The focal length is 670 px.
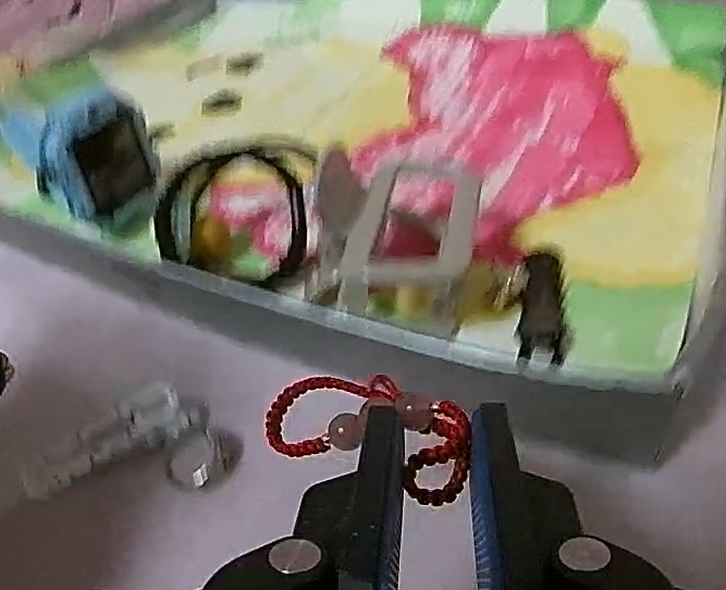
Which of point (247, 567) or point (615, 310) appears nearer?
point (247, 567)

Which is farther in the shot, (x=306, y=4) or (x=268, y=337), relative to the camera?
(x=306, y=4)

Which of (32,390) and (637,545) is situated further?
(32,390)

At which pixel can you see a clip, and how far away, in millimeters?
(410,230), 233 millimeters

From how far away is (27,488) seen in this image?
17.8 centimetres

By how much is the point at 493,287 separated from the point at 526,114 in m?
0.121

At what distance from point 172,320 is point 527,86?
20.1cm

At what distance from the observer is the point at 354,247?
7.54 inches

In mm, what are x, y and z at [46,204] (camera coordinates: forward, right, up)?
(286, -149, 40)

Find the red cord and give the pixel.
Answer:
(302, 426)

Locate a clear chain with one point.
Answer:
(117, 433)

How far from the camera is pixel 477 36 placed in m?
0.337

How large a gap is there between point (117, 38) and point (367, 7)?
0.159 m

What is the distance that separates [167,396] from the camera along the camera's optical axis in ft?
0.639

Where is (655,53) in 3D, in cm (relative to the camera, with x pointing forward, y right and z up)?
(29.4, 14.4, 11.9)

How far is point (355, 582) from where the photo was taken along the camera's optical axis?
3.04 inches

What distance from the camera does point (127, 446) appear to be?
18.4 centimetres

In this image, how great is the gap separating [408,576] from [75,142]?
187 millimetres

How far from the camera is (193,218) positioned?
22.9cm

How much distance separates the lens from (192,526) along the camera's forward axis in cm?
16.8
